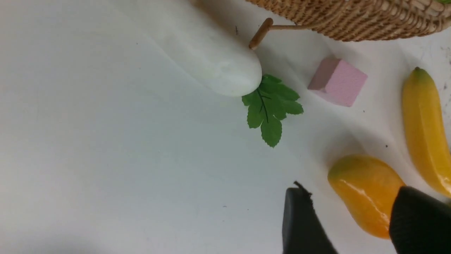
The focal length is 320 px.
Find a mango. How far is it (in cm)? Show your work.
Pixel: (363, 190)
Edge pixels: (348, 210), (397, 174)
Span in the image = sqrt((397 - 348)^2 + (210 - 174)^2) = 61 px
Real span ≈ 6.1 cm
Distance = focal length * real span / span in the image = 320 * 6.1 / 61 = 32.0 cm
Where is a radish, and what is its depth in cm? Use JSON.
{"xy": [211, 60], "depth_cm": 26.0}
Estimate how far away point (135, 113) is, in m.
0.30
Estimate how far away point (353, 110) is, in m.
0.36
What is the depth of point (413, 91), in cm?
34.6
